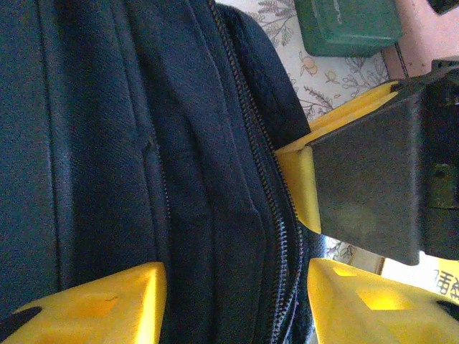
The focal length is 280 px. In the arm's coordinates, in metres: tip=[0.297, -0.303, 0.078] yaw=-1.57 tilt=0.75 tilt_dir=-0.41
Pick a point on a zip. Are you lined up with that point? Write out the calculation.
Zip: at (276, 215)
Going straight down, the gripper lands at: (237, 274)
Offset right in the picture ≈ 0.010 m
Offset up in the picture ≈ 0.019 m
Picture right, in the arm's axes = (cos(yaw), sin(yaw)) = (cos(-1.57), sin(-1.57)) = (0.001, -1.000)
Picture up, in the arm's axes = (-sin(yaw), cos(yaw)) = (1.000, 0.001)
Move = offset right × picture right + offset up × picture up = 0.010 × (0.001, -1.000) + 0.019 × (1.000, 0.001) = (0.019, -0.010) m
New position = tip + move = (0.297, -0.303) + (0.019, -0.010) = (0.316, -0.313) m
Length of the move = √(0.019² + (-0.010)²) = 0.021 m
Lined up (within 0.02 m)? 0.021 ≥ 0.02, so no
